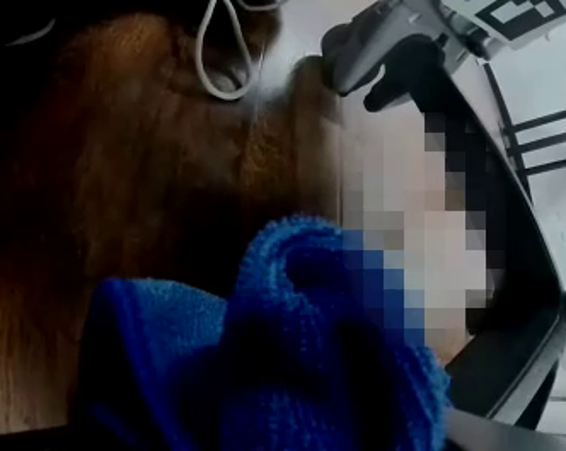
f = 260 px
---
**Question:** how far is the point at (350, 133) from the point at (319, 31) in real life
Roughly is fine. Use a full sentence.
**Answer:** From the point at (319, 31) to the point at (350, 133) it is 151 mm.

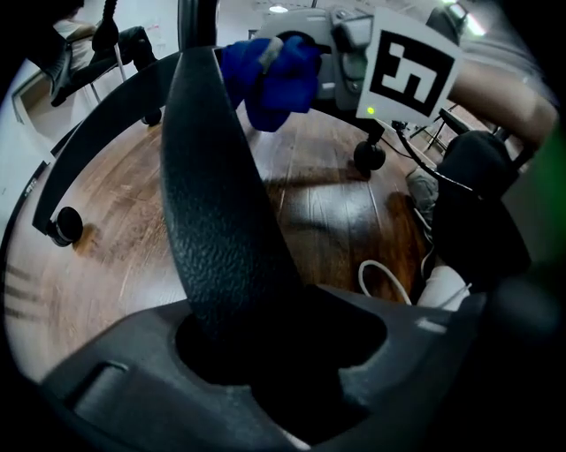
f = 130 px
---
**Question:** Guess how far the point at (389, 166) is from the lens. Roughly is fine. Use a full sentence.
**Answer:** Measured from the camera, the point at (389, 166) is 307 mm away.

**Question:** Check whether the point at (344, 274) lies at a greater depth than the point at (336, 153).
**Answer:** No

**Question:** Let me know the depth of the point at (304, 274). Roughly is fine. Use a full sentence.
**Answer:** The camera is separated from the point at (304, 274) by 145 mm.

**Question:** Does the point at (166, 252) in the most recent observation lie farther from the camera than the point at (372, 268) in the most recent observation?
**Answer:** No

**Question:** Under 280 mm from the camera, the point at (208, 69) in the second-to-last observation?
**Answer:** Yes

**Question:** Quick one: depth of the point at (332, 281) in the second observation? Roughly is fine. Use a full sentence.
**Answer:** The depth of the point at (332, 281) in the second observation is 144 mm.

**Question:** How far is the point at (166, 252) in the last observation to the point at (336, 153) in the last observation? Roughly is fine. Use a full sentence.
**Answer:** In the real scene, the point at (166, 252) in the last observation and the point at (336, 153) in the last observation are separated by 348 mm, point to point.

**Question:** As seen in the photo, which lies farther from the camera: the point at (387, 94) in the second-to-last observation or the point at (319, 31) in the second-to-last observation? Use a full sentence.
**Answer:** Out of the point at (387, 94) in the second-to-last observation and the point at (319, 31) in the second-to-last observation, the one further from the camera is the point at (319, 31) in the second-to-last observation.

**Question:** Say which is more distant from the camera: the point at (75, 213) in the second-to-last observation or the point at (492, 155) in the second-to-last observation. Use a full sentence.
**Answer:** Of the two, the point at (75, 213) in the second-to-last observation and the point at (492, 155) in the second-to-last observation, the farther is the point at (492, 155) in the second-to-last observation.

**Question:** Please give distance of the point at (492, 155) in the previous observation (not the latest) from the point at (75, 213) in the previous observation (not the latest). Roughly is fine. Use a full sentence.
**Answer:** A string stretched from the point at (492, 155) in the previous observation (not the latest) to the point at (75, 213) in the previous observation (not the latest) would measure 284 mm.

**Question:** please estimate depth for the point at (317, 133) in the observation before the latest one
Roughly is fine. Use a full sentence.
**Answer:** The distance from the camera to the point at (317, 133) in the observation before the latest one is 243 mm.

